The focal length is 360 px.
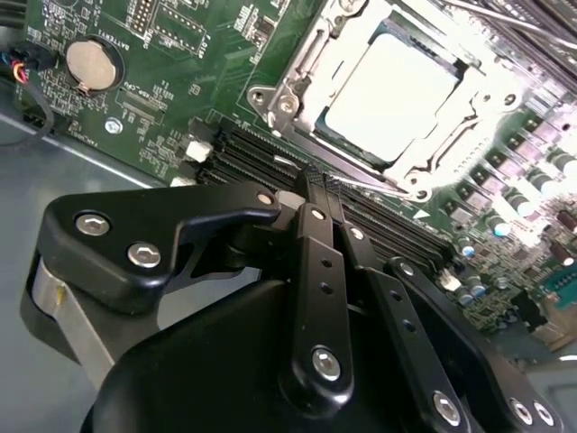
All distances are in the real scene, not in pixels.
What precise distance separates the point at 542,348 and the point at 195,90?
0.23 metres

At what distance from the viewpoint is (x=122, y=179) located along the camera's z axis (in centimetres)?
17.1

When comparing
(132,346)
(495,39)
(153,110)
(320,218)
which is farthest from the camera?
(153,110)

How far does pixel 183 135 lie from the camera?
168mm

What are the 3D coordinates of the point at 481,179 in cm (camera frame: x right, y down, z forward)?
(9.4, -1.7, 17.1)

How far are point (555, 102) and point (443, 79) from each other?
0.182 ft

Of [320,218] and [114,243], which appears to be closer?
[114,243]

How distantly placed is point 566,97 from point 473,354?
0.13m

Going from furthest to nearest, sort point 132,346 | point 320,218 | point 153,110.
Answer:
point 153,110 → point 320,218 → point 132,346

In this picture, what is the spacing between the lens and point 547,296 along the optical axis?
211mm

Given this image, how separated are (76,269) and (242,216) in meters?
0.04

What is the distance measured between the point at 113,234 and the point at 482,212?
0.18 metres

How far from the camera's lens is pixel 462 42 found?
0.14 meters

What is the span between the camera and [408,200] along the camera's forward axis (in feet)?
0.60

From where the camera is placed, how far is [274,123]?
6.28 inches

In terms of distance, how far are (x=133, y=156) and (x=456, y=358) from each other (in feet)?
0.52

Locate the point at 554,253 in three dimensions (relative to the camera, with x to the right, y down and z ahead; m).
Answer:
(0.147, 0.021, 0.194)

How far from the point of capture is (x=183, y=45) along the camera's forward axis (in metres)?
0.15

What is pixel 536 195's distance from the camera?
0.578ft

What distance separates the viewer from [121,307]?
0.07m

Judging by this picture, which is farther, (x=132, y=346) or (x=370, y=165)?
(x=370, y=165)

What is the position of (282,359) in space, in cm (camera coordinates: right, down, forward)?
(-0.1, 2.6, 6.5)

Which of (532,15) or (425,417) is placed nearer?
(425,417)
